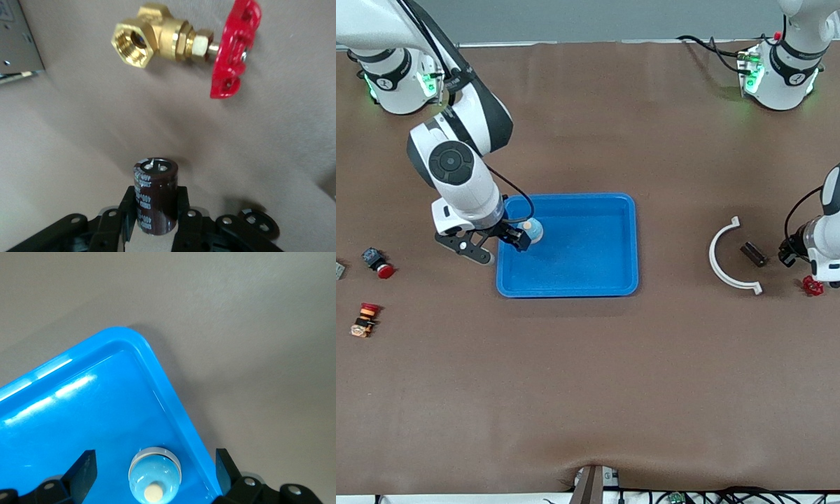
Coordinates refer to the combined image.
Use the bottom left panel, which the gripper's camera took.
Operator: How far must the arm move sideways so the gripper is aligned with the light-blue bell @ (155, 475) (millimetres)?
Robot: Left 4 millimeters
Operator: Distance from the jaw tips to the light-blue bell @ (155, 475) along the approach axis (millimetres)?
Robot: 55 millimeters
